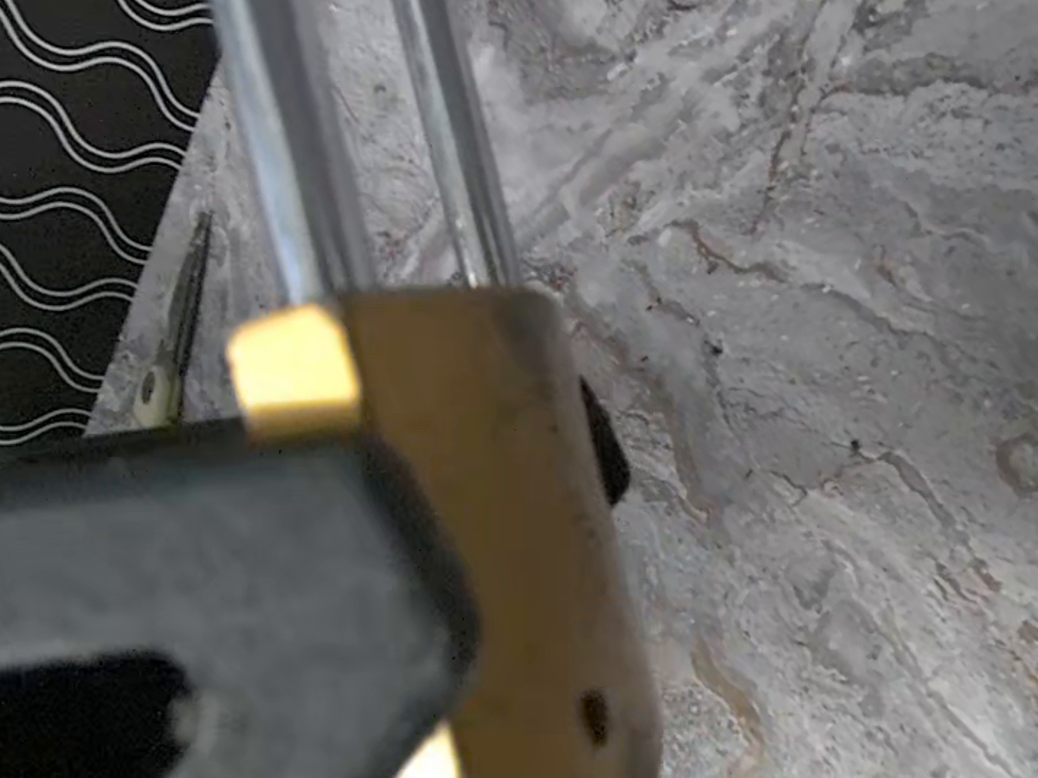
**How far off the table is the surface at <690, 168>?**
0 mm

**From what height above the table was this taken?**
216 mm

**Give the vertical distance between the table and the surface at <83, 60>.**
40 mm

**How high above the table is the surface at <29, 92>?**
59 mm

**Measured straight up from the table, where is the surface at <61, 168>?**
33 mm

